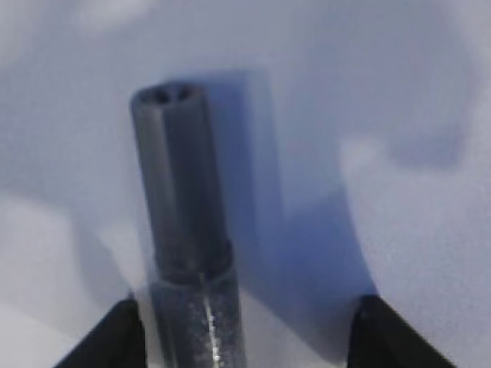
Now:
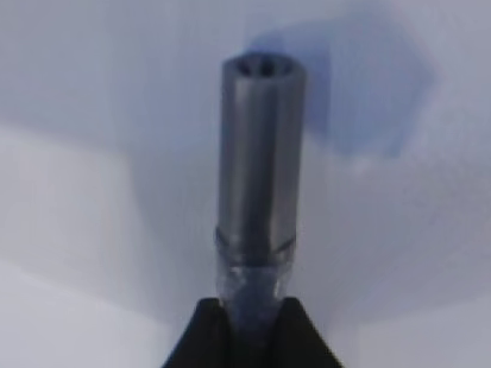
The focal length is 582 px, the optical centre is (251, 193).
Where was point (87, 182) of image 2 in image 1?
[73, 310]
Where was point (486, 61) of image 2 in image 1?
[420, 280]
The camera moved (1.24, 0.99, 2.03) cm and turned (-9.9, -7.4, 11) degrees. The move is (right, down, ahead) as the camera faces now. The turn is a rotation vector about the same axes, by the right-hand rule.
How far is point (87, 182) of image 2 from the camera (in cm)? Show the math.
Match in image 1: (73, 310)
Lens distortion: small
Without the rotation = (73, 310) rotated by (9.9, 7.4, -11) degrees = (170, 230)
Shift in x = 170 - 87 = 83 px
Pixels from centre = 170 - 251 = -81 px
Depth = (focal length * move right - pixels from centre * move ahead) / shift = (582 * 1.24 - (-81) * 2.03) / 83 = (721.68 - (-164.43)) / 83 = 886.11 / 83 = 10.7 cm
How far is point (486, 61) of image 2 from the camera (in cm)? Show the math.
Match in image 1: (420, 280)
Lens distortion: small
Without the rotation = (420, 280) rotated by (9.9, 7.4, -11) degrees = (508, 138)
Shift in y = 138 - 61 = 77 px
Pixels from centre = 138 - 193 = -55 px
Depth = (focal length * move down - pixels from centre * move ahead) / shift = (582 * 0.99 - (-55) * 2.03) / 77 = (576.18 - (-111.65)) / 77 = 687.83 / 77 = 8.9 cm
